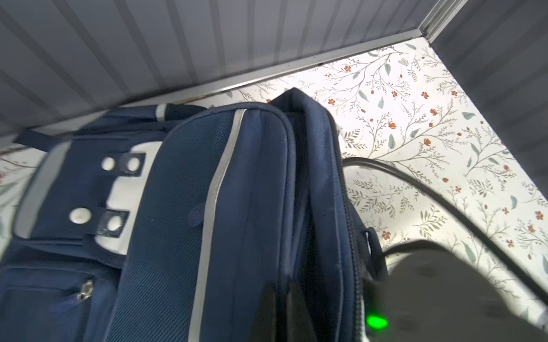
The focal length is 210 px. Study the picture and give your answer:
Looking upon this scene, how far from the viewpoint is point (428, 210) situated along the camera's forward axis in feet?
1.190

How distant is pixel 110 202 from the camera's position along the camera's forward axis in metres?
0.248

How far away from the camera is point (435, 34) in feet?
1.723

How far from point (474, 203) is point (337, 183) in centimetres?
43.6

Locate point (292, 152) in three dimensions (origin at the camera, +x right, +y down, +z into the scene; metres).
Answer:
(0.010, -0.009, 0.111)

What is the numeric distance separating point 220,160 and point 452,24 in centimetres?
66.8

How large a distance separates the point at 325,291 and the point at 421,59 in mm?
581

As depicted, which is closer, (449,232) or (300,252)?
(300,252)

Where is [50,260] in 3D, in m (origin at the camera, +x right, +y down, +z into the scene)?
(-0.242, 0.091, 0.235)

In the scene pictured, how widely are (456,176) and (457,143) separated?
71 mm

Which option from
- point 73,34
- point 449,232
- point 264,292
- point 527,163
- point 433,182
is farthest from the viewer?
point 527,163

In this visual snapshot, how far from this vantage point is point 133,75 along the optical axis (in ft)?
1.162

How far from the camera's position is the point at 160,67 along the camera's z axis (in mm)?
361

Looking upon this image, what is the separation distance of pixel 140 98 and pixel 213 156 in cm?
33.4

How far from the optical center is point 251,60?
42.2 centimetres

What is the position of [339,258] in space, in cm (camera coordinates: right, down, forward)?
(2.7, 3.4, 8.6)

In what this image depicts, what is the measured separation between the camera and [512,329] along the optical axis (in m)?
0.089

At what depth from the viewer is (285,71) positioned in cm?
43.3

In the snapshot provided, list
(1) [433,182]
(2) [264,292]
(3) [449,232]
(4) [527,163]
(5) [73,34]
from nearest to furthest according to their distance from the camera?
(2) [264,292], (5) [73,34], (3) [449,232], (1) [433,182], (4) [527,163]

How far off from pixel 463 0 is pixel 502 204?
16.71 inches

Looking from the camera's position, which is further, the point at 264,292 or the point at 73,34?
the point at 73,34

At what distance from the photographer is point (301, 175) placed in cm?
11.3

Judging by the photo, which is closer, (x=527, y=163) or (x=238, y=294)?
(x=238, y=294)
